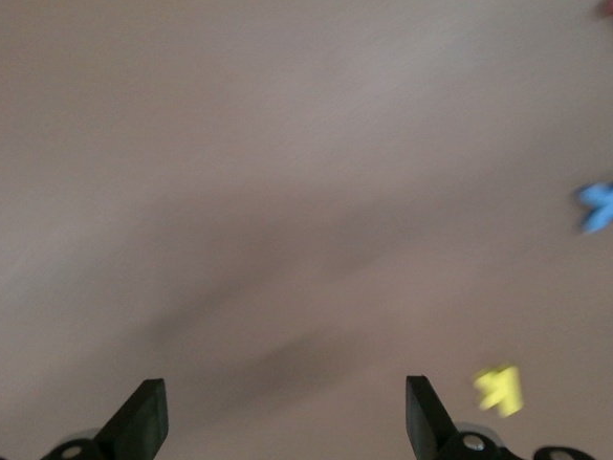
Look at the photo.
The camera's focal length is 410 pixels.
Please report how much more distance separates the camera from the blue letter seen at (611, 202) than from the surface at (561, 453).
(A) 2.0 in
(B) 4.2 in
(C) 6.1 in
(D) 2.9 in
(C) 6.1 in
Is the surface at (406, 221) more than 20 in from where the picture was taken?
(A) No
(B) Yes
(A) No
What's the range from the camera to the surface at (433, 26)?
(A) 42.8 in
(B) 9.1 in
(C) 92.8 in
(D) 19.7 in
(B) 9.1 in
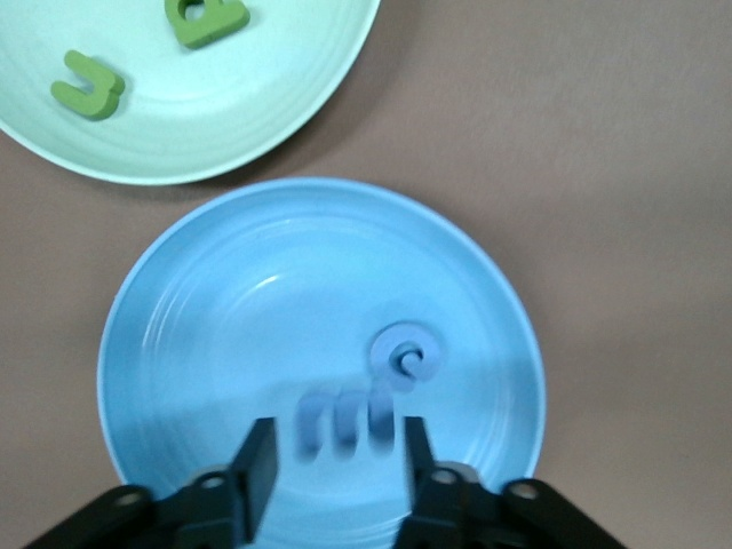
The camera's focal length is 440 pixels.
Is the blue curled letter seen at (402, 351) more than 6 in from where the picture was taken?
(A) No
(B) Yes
(B) Yes
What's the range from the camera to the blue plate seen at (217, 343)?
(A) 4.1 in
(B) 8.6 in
(B) 8.6 in
